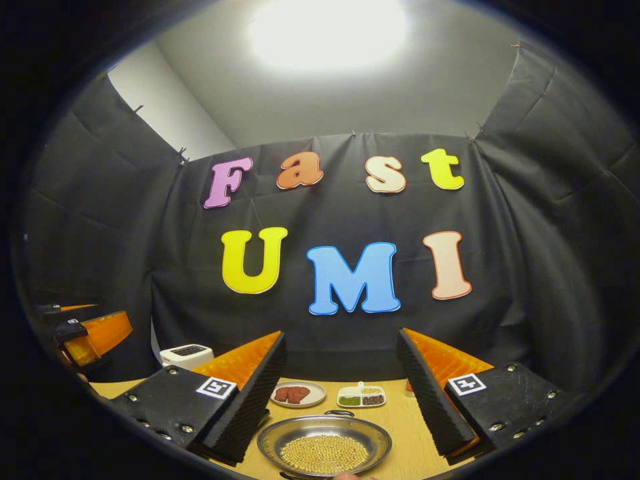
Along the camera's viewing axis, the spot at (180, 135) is six feet out.
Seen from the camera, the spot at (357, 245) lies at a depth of three feet.
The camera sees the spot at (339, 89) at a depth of six feet.
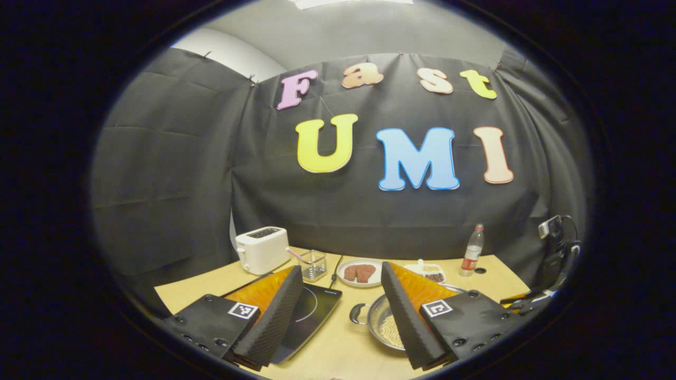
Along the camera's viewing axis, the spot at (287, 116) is three feet out.
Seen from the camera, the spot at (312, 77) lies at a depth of three feet.
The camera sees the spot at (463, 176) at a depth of two feet.
